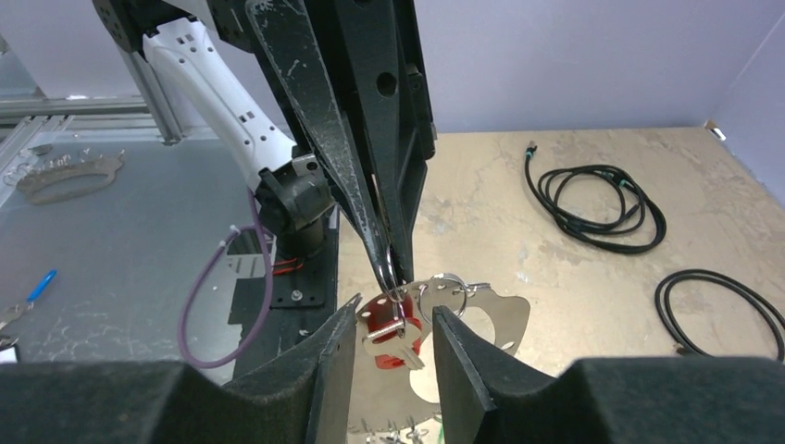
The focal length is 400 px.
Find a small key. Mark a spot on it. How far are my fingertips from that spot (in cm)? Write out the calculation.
Where the fingertips would meet: at (394, 298), depth ~ 14.8 cm
Small key: at (396, 347), depth ~ 17.0 cm
Ahead = object depth - fingertip depth = 17.0 - 14.8 = 2.2 cm
Right of the fingertips ~ 0.0 cm
Down from the fingertips ~ 2.4 cm
Straight-line distance = sqrt(ahead**2 + right**2 + down**2) = sqrt(2.2**2 + 0.0**2 + 2.4**2) = 3.3 cm
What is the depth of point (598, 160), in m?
0.704
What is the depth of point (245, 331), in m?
0.478
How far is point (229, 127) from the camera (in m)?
0.436
